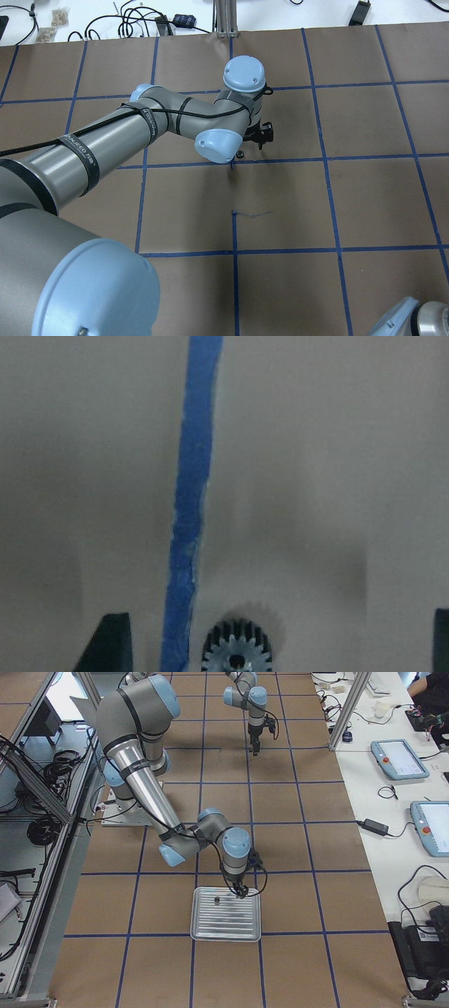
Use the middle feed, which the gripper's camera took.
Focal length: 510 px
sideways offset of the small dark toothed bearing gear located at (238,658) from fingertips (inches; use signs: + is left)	0.5
